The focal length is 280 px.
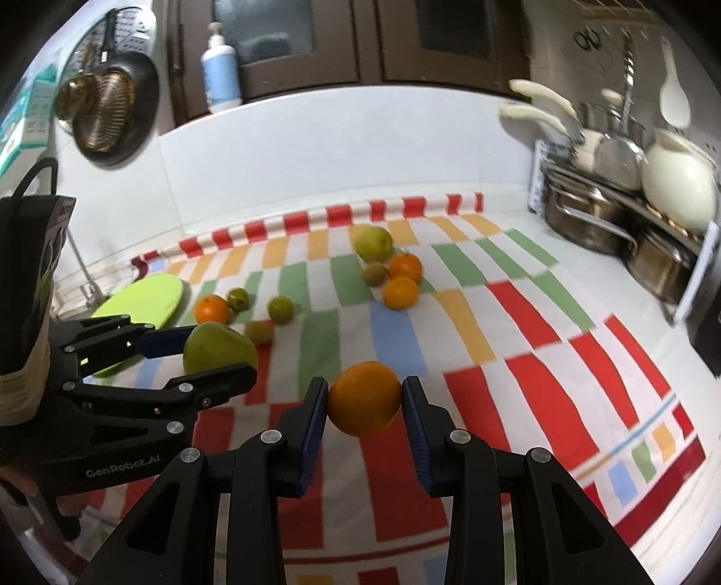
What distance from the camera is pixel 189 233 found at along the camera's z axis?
0.441 meters

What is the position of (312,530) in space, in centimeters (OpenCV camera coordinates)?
(-3.2, 13.6, 12.9)

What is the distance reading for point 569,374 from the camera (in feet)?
0.645

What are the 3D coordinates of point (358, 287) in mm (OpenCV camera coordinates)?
(-7, -26, 324)

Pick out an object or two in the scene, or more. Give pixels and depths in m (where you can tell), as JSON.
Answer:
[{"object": "apple", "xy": [219, 349], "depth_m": 0.141}, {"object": "pan", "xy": [146, 94]}, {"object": "green fruit", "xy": [372, 243], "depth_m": 0.340}]

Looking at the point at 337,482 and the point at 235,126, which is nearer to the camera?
the point at 337,482

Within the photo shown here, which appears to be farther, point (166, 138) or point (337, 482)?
point (166, 138)

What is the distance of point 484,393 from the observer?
0.198 meters

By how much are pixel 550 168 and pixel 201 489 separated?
62.5 cm

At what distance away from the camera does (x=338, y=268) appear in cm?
36.0

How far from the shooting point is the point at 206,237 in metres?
0.430

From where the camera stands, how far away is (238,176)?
404 mm

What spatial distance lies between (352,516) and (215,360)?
125 mm

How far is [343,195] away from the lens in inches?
18.14

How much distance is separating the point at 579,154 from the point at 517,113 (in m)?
0.137

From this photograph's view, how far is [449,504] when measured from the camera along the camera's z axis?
13.6 cm

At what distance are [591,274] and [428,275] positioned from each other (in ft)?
0.901

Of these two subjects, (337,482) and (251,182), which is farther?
(251,182)
